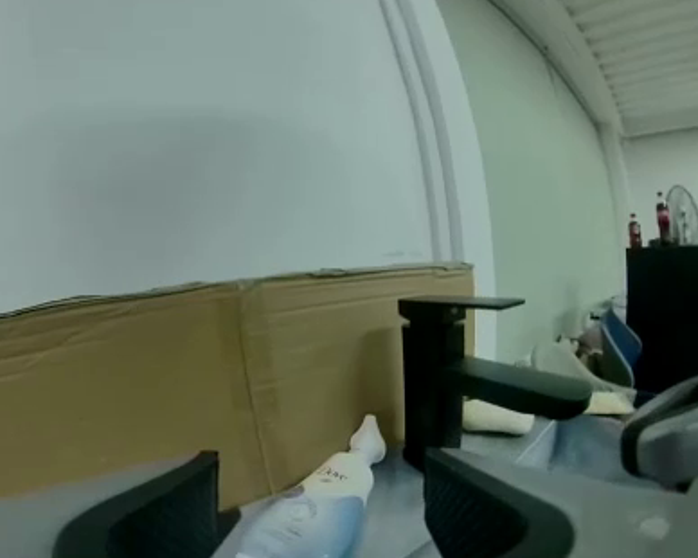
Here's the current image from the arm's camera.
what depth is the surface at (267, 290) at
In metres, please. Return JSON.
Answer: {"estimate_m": 0.222}
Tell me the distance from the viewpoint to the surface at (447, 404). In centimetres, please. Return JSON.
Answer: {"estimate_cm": 21.4}
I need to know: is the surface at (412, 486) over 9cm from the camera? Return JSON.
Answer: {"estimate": true}
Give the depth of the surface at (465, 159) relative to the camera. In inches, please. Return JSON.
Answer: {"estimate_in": 15.9}
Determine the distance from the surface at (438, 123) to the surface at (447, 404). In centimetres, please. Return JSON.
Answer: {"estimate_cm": 39.3}
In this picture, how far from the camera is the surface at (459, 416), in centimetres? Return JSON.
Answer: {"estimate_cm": 22.5}
